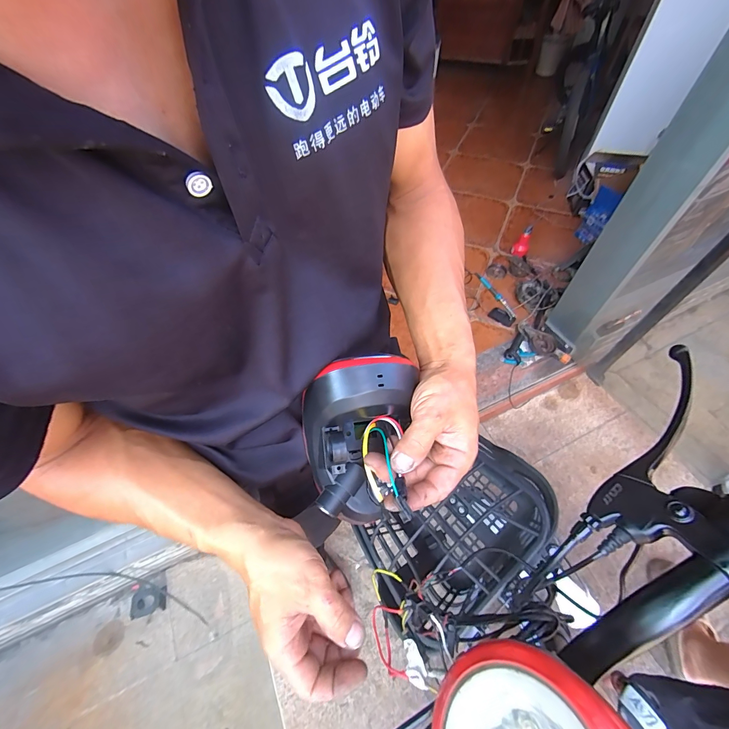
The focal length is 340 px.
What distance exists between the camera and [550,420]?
49.86 inches

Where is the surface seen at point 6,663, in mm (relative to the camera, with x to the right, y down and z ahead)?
(-918, 766, 872)

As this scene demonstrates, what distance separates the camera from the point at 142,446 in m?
0.301

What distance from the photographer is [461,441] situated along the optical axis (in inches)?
10.85

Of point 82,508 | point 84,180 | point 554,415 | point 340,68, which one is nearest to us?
point 84,180

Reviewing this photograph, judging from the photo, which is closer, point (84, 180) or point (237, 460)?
point (84, 180)

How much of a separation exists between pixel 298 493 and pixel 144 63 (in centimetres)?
35.3

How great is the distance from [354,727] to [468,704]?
92.0 centimetres

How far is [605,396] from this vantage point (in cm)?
129.1

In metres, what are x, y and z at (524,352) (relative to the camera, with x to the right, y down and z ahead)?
(0.620, -0.047, 1.313)

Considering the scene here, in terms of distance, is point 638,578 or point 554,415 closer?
point 638,578

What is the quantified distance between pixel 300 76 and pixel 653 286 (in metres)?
1.409

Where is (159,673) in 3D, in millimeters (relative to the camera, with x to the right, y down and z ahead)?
(-529, 799, 878)

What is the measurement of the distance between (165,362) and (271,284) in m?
0.077

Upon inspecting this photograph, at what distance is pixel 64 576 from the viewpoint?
80.4 cm

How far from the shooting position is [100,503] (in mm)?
277

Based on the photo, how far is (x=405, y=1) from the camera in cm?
19.8

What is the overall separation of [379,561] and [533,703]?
376 mm

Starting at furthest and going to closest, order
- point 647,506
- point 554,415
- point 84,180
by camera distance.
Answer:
point 554,415 > point 647,506 > point 84,180

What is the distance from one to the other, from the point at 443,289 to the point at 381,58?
178 millimetres

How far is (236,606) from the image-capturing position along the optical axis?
0.933 m

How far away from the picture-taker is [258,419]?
11.51 inches

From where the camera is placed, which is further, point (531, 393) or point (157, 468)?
point (531, 393)
